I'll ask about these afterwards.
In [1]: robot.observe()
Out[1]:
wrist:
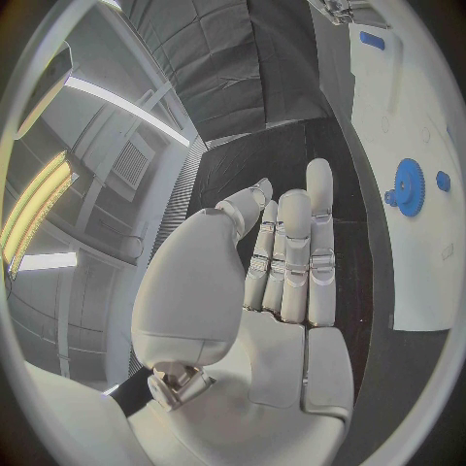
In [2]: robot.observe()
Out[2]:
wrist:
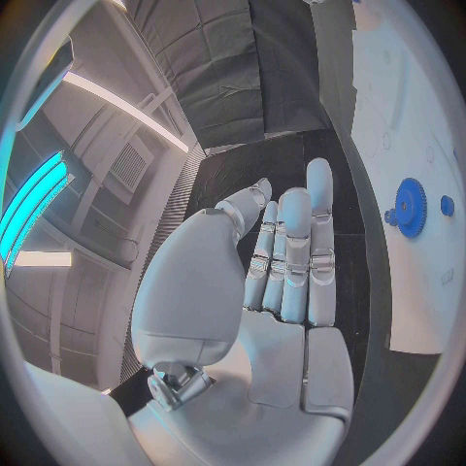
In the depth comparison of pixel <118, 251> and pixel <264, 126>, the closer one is pixel <264, 126>.
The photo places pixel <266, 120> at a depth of 0.98 meters.
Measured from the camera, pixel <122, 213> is 1.41 meters away.
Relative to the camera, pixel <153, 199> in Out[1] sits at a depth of 1.69 meters.
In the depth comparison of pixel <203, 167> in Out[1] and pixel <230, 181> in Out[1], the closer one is pixel <230, 181> in Out[1].
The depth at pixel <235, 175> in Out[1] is 1.15 meters.
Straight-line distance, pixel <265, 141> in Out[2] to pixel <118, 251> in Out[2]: 2.04 meters.
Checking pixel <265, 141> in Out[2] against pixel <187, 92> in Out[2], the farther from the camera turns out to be pixel <265, 141> in Out[2].
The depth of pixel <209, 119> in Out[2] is 1.02 meters.
